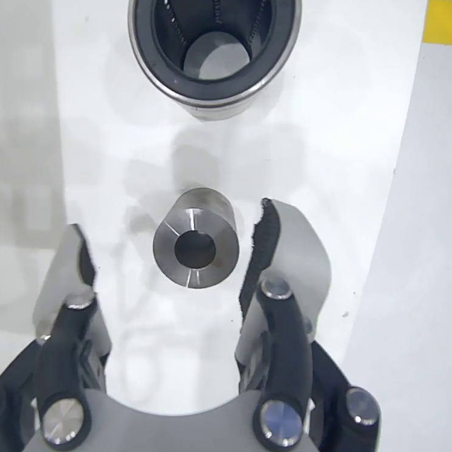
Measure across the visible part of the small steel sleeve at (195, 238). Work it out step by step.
Actual span ≈ 3.7 cm
Opposite edges: (153, 246), (236, 232)
Span in pixels = √((236 − 153)² + (246 − 232)²) = 84 px
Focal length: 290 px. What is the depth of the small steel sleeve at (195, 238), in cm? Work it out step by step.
Distance = focal length × actual span ÷ span in pixels = 290 × 3.7 ÷ 84 = 12.8 cm
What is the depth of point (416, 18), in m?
0.12
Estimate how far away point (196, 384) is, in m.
0.21
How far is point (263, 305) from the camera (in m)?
0.08
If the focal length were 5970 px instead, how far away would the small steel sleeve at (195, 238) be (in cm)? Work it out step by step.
Distance = focal length × actual span ÷ span in pixels = 5970 × 3.7 ÷ 84 = 263.0 cm
